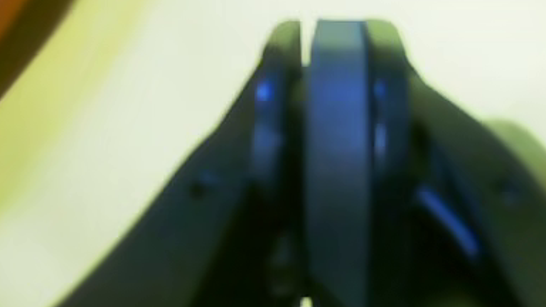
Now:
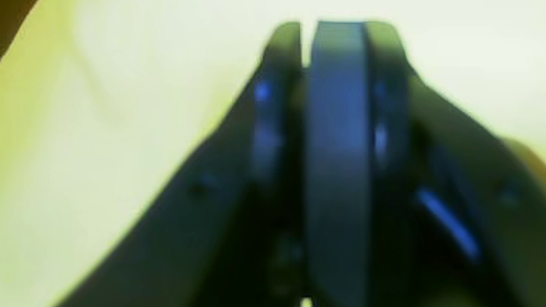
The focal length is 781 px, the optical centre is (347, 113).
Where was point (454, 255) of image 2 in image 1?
on the gripper
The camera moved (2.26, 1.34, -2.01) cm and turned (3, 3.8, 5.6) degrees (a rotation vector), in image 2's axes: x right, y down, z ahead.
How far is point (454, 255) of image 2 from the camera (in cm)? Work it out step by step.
Match in image 1: it moves with the camera, so can't triangulate
Estimated depth ≈ 8.5 cm
